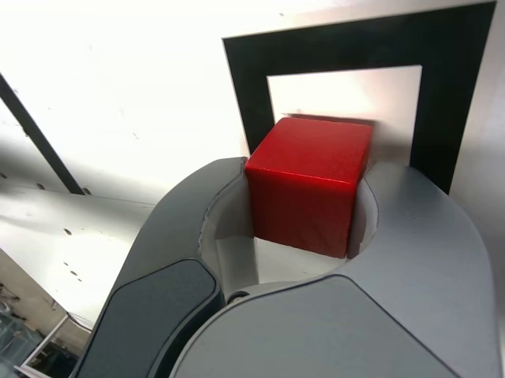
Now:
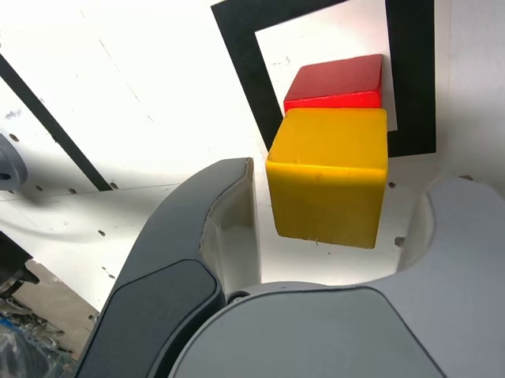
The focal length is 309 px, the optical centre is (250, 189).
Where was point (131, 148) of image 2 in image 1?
[110, 160]
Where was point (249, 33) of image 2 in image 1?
[261, 76]
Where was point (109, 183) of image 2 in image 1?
[81, 187]
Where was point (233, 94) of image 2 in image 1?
[232, 133]
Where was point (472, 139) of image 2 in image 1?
[479, 232]
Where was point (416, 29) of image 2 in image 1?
[447, 115]
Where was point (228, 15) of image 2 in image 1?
[241, 53]
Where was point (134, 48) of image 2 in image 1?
[128, 61]
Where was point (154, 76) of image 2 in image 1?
[146, 95]
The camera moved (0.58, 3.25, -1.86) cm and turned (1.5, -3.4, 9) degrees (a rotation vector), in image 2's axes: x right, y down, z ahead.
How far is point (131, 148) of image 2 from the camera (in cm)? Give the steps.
In image 1: (110, 160)
Lens distortion: small
Without the rotation = (110, 160) rotated by (-1.5, 3.4, -9) degrees = (130, 189)
Shift in y = 189 − 148 = 41 px
Pixels from centre = 189 − 189 = 0 px
Depth = (focal length × move down − pixels from centre × move ahead) ÷ shift = (309 × 3.25 − 0 × (-1.86)) ÷ 41 = (1004.25 − 0) ÷ 41 = 1004.25 ÷ 41 = 24.5 cm
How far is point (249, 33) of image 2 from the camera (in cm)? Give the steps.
In image 1: (261, 76)
Lens distortion: small
Without the rotation = (261, 76) rotated by (-1.5, 3.4, -9) degrees = (262, 83)
Shift in y = 83 − 33 = 50 px
Pixels from centre = 83 − 189 = -106 px
Depth = (focal length × move down − pixels from centre × move ahead) ÷ shift = (309 × 3.25 − (-106) × (-1.86)) ÷ 50 = (1004.25 − 197.16) ÷ 50 = 807.09 ÷ 50 = 16.1 cm
